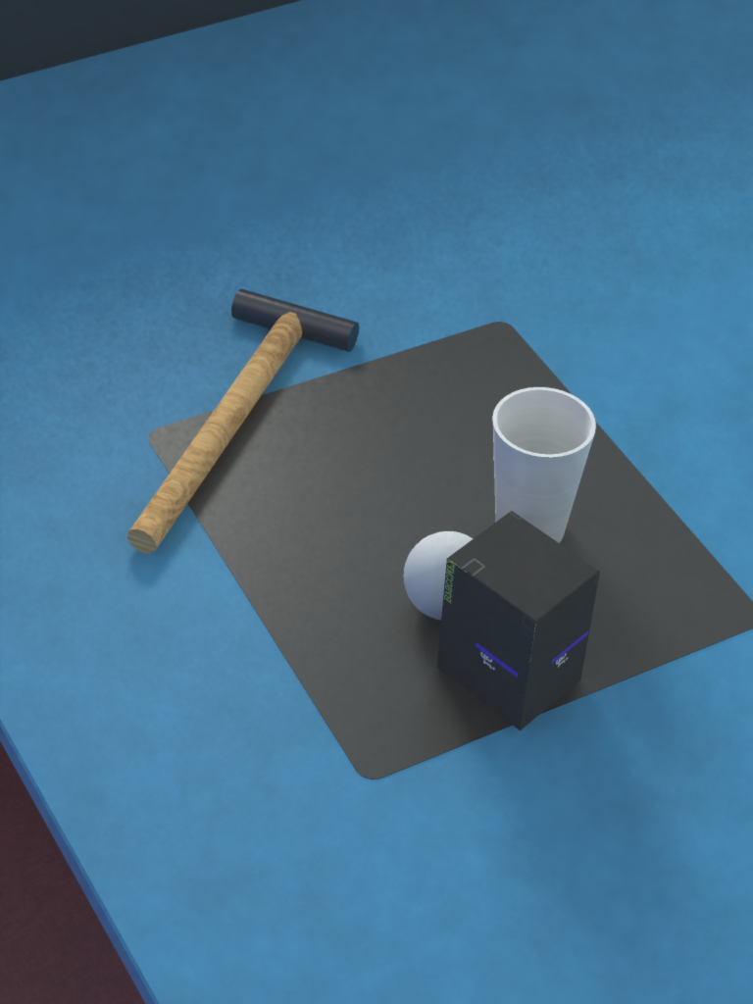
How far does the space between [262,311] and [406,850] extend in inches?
21.81

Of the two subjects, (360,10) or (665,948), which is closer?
(665,948)

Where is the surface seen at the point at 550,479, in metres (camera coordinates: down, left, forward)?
(-0.016, -0.129, 1.403)

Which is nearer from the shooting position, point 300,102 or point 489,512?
point 489,512

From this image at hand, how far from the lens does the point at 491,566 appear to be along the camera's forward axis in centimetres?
129.8

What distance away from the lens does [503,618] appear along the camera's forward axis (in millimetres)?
1289

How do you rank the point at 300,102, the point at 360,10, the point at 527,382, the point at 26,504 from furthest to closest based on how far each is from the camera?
the point at 360,10 → the point at 300,102 → the point at 527,382 → the point at 26,504

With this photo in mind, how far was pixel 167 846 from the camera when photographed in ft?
4.16

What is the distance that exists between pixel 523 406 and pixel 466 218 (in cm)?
39.0

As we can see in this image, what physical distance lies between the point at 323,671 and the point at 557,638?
18.2 centimetres

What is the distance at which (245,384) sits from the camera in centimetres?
156.2

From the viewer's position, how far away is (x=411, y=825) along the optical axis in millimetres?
1288

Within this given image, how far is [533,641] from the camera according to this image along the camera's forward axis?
1.28 metres

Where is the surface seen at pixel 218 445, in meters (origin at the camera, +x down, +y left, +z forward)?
(-0.045, 0.127, 1.518)

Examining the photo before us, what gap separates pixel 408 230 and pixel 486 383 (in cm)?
22.3

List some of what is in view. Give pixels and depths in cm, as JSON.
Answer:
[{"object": "hammer", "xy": [238, 402], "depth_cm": 154.9}]

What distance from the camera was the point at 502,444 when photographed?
55.04 inches

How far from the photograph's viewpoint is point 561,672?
134.5 cm
